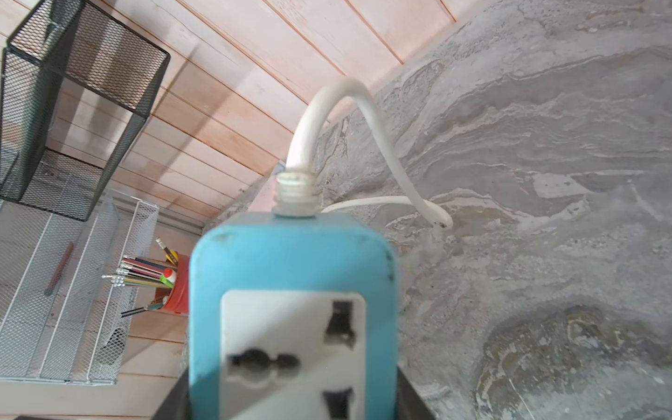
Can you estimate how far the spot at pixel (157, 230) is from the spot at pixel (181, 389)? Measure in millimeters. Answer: 773 mm
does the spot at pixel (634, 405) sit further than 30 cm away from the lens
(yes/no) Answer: no
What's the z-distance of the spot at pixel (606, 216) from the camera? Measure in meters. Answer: 0.247 m
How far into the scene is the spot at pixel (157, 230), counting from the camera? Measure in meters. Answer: 0.721 m
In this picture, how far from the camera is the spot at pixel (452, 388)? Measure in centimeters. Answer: 27.7 cm
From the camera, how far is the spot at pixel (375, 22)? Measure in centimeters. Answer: 41.3 cm
